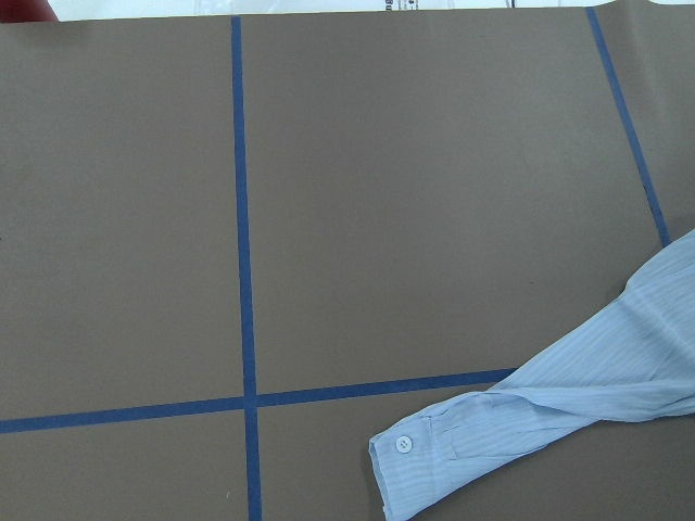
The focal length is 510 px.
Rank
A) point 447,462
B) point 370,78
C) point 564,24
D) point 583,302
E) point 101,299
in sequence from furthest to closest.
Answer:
point 564,24 > point 370,78 > point 583,302 > point 101,299 > point 447,462

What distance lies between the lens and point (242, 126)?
49.3 centimetres

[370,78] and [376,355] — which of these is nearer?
[376,355]

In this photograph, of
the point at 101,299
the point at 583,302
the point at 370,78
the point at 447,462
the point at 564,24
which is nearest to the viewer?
the point at 447,462

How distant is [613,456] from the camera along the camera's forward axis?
0.415 metres

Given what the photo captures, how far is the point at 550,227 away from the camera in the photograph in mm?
480

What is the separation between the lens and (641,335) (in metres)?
0.447

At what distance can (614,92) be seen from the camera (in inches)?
21.18

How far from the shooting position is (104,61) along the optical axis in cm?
50.5

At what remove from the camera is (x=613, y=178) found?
0.503m

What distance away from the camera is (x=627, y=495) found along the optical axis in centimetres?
40.6

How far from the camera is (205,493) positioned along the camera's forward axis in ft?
1.264

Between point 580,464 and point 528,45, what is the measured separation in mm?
426

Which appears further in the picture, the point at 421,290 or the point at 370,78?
the point at 370,78

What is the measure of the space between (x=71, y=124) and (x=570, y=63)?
1.693 ft

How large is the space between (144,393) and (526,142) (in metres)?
0.423

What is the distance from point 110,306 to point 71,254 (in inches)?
2.40

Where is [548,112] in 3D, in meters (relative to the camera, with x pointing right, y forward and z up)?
(0.208, 0.523, 0.157)

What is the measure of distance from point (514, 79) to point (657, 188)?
182 mm

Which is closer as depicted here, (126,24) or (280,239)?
(280,239)

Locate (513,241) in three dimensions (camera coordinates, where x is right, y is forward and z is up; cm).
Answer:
(15.4, 47.3, 2.1)

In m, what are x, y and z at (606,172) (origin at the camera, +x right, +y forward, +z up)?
(0.259, 0.505, 0.092)

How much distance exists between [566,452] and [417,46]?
0.420 metres
